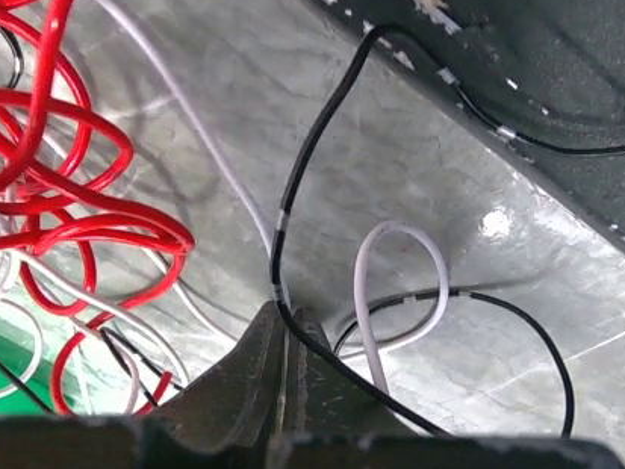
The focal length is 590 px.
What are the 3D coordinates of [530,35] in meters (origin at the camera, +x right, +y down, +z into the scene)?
(0.033, -0.030, 0.090)

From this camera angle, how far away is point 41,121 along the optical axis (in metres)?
0.100

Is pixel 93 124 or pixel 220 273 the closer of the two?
pixel 93 124

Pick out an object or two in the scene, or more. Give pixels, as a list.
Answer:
- black wire (315, 138)

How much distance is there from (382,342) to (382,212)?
0.041 metres

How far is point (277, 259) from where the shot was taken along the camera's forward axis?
13.7 centimetres

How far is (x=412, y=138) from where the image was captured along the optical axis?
0.355 feet

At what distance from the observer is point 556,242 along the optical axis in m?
0.114

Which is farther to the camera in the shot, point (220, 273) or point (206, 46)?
point (220, 273)

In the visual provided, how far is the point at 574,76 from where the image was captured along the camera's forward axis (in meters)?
0.092

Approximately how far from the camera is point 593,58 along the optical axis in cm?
8.9

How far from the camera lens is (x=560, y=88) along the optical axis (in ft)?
0.308

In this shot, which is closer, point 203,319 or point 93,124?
point 93,124

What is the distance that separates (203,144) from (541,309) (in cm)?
7.9

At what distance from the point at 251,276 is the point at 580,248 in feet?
0.243

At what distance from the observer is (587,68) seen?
0.090 meters

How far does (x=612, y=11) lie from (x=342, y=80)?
43 millimetres

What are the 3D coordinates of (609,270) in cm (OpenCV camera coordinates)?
(5.8, 0.7, 11.4)
